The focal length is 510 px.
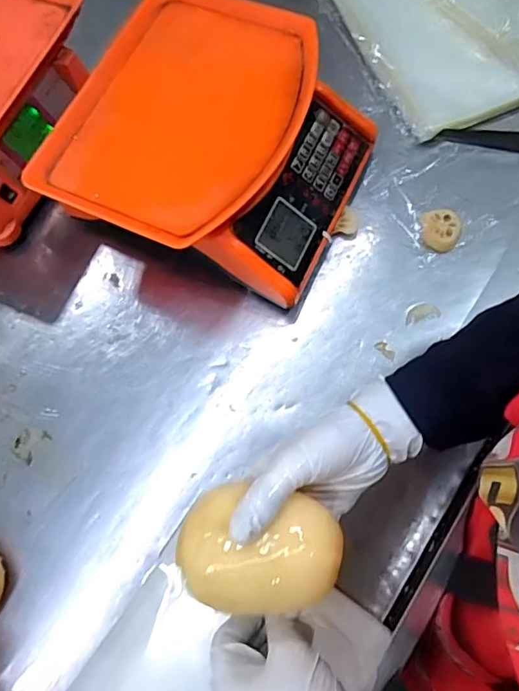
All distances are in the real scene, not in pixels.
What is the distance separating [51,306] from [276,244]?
270mm

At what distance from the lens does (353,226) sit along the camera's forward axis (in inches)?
22.60

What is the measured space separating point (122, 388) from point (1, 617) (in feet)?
0.789

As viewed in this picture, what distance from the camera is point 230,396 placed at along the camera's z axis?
53.6cm

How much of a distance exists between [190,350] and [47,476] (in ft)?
0.635

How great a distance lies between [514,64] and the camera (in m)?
0.579

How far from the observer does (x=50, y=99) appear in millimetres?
586

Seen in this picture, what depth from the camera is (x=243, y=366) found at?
0.543 metres

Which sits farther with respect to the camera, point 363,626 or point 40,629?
point 40,629

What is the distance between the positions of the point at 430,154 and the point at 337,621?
503 millimetres

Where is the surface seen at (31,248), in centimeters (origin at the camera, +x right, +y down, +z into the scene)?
(-27.3, -11.6, 61.1)

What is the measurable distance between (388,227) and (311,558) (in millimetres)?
379

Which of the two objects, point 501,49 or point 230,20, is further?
point 501,49

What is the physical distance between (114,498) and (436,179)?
1.624 feet

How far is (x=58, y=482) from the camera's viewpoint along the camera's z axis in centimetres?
52.5

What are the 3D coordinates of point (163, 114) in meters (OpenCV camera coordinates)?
(-0.100, -0.240, 0.525)

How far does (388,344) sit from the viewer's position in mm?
537

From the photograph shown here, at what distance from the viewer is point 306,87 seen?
0.509 meters

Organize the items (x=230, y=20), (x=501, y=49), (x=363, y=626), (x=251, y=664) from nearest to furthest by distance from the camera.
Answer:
(x=251, y=664), (x=363, y=626), (x=230, y=20), (x=501, y=49)

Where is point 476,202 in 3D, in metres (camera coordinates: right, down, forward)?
(0.246, -0.163, 0.575)

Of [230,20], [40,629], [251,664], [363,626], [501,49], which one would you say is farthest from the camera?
[501,49]

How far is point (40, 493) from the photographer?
524mm
